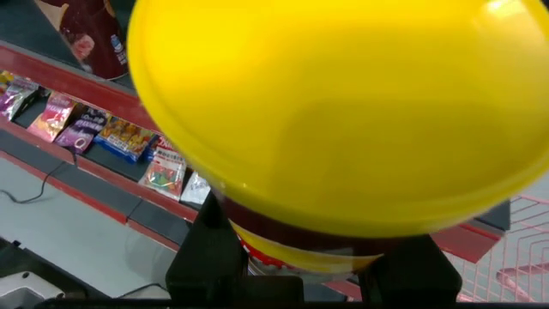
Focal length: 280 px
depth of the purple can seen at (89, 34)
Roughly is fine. 31 cm
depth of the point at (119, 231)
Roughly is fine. 123 cm
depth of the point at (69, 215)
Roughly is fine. 127 cm
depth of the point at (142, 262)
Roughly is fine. 116 cm
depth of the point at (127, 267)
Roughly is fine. 116 cm
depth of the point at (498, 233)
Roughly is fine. 25 cm
